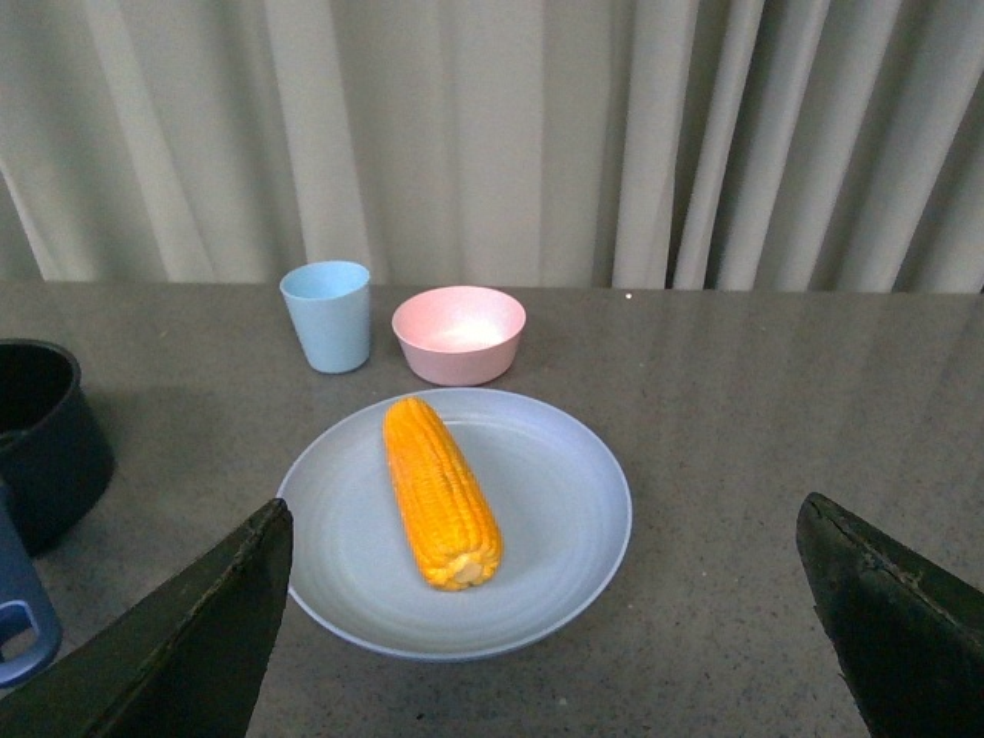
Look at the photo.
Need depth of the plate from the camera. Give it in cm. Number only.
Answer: 42.6
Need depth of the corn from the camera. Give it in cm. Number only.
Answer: 34.7
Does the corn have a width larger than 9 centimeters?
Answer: no
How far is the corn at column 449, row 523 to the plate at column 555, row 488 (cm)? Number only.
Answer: 10.5
